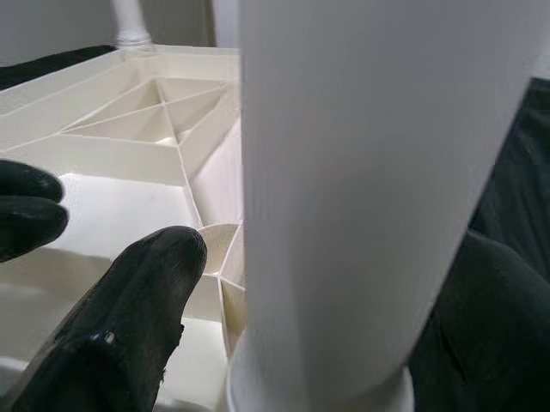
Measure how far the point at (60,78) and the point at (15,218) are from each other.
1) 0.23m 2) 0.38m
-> 2) 0.38m
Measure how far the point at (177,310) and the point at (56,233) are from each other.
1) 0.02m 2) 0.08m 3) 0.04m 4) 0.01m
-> 2) 0.08m
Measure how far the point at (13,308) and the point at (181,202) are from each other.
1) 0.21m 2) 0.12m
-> 2) 0.12m
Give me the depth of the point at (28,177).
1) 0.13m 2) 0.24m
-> 1) 0.13m
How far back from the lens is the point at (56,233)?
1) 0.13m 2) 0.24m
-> 1) 0.13m
